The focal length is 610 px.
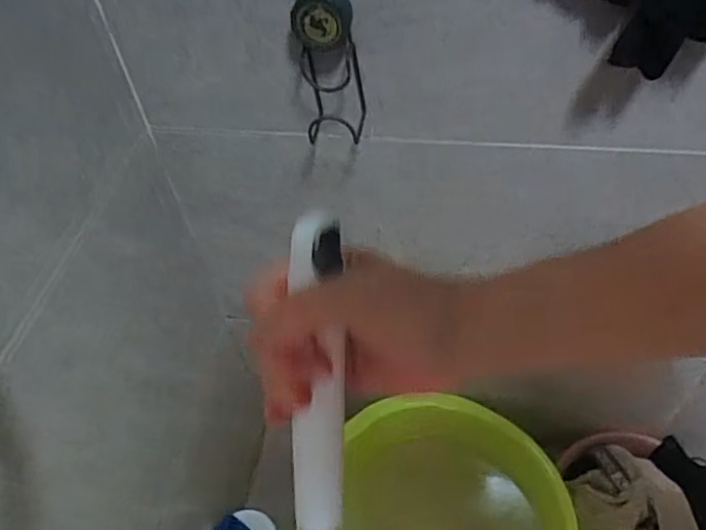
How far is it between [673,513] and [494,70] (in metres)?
0.856

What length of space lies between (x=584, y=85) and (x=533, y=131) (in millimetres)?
73

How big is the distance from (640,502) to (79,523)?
872 mm

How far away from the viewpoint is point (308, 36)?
1.916 ft

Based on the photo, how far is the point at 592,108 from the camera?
63.1 centimetres

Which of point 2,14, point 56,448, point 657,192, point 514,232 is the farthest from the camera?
point 514,232

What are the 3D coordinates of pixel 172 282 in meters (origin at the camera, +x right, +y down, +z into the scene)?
(-0.241, 0.023, 0.826)

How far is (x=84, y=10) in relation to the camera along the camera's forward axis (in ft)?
2.030

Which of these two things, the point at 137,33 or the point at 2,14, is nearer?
the point at 2,14

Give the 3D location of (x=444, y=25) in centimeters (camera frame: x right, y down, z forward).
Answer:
(9.0, -23.5, 58.6)

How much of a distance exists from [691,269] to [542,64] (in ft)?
1.227

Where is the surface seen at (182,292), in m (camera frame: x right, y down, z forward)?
(-0.235, 0.037, 0.851)

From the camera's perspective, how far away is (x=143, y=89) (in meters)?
0.696

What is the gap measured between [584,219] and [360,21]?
15.19 inches

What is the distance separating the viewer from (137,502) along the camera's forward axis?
0.792 meters

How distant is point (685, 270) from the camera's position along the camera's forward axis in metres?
0.283

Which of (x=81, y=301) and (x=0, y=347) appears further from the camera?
(x=81, y=301)

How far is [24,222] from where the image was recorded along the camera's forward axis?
54.6 cm

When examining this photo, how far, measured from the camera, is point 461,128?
2.197 ft

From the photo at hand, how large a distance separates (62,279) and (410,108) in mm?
393

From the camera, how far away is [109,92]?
26.15 inches

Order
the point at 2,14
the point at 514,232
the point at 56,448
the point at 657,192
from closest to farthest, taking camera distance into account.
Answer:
the point at 2,14 → the point at 56,448 → the point at 657,192 → the point at 514,232
